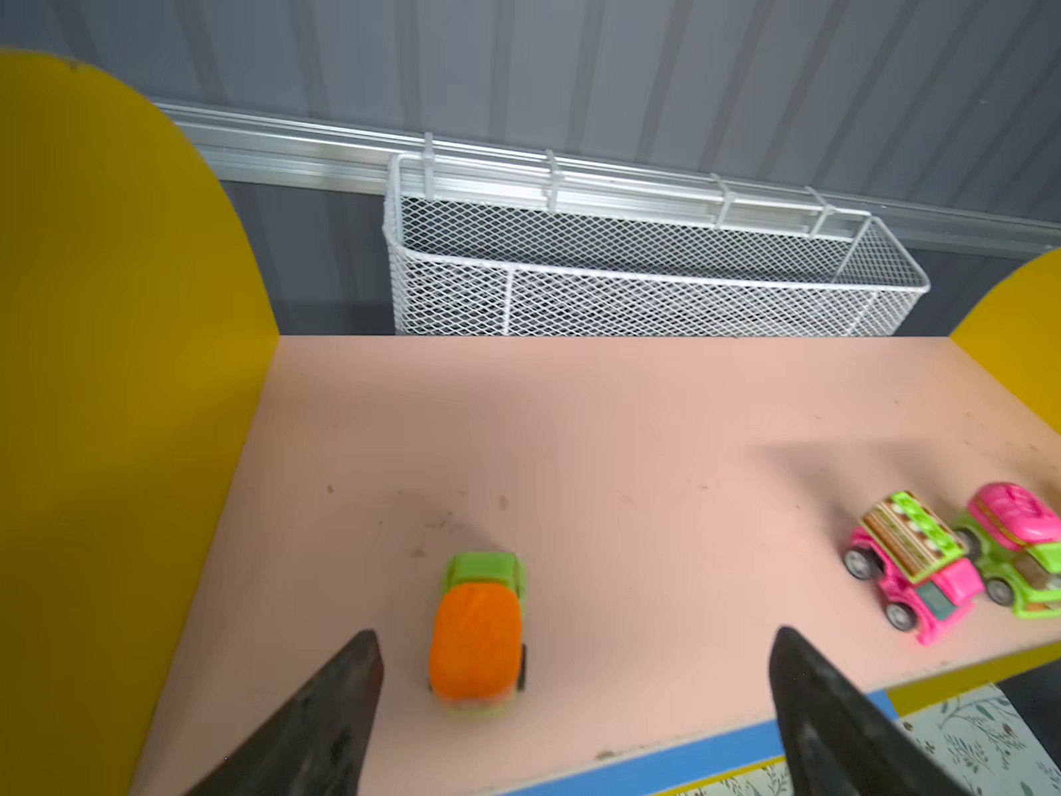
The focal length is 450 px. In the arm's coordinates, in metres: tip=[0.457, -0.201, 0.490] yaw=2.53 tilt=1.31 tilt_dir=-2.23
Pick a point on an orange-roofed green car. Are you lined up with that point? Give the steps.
Orange-roofed green car: at (478, 636)
Spot straight below the gripper: (533, 749)
Gap right in the picture ≈ -0.021 m
Gap up in the picture ≈ 0.016 m
Picture right, in the arm's axes = (cos(yaw), sin(yaw)) = (cos(2.53), sin(2.53)) = (-0.819, 0.574)
Picture up, in the arm's axes = (-sin(yaw), cos(yaw)) = (-0.574, -0.819)
Move = gap right × picture right + gap up × picture up = -0.021 × (-0.819, 0.574) + 0.016 × (-0.574, -0.819) = (0.008, -0.025) m
Target = tip + move = (0.457, -0.201) + (0.008, -0.025) = (0.465, -0.226) m
Distance to move = √(0.008² + (-0.025)²) = 0.026 m
Lined up (within 0.02 m)? 0.026 ≥ 0.02, so no
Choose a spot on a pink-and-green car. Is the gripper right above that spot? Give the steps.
Pink-and-green car: at (1021, 552)
Spot straight below the gripper: (533, 749)
Gap right in the picture ≈ 0.211 m
Gap up in the picture ≈ 0.068 m
Picture right, in the arm's axes = (cos(yaw), sin(yaw)) = (cos(2.53), sin(2.53)) = (-0.819, 0.574)
Picture up, in the arm's axes = (-sin(yaw), cos(yaw)) = (-0.574, -0.819)
Move = gap right × picture right + gap up × picture up = 0.211 × (-0.819, 0.574) + 0.068 × (-0.574, -0.819) = (-0.212, 0.065) m
Target = tip + move = (0.457, -0.201) + (-0.212, 0.065) = (0.245, -0.136) m
Distance to move = √((-0.212)² + 0.065²) = 0.222 m
Lined up (within 0.02 m)? 0.222 ≥ 0.02, so no
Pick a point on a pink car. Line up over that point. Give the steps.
Pink car: at (913, 577)
Spot straight below the gripper: (533, 749)
Gap right in the picture ≈ 0.151 m
Gap up in the picture ≈ 0.053 m
Picture right, in the arm's axes = (cos(yaw), sin(yaw)) = (cos(2.53), sin(2.53)) = (-0.819, 0.574)
Picture up, in the arm's axes = (-sin(yaw), cos(yaw)) = (-0.574, -0.819)
Move = gap right × picture right + gap up × picture up = 0.151 × (-0.819, 0.574) + 0.053 × (-0.574, -0.819) = (-0.154, 0.043) m
Target = tip + move = (0.457, -0.201) + (-0.154, 0.043) = (0.303, -0.158) m
Distance to move = √((-0.154)² + 0.043²) = 0.160 m
Lined up before moving (within 0.02 m)? 0.160 ≥ 0.02, so no
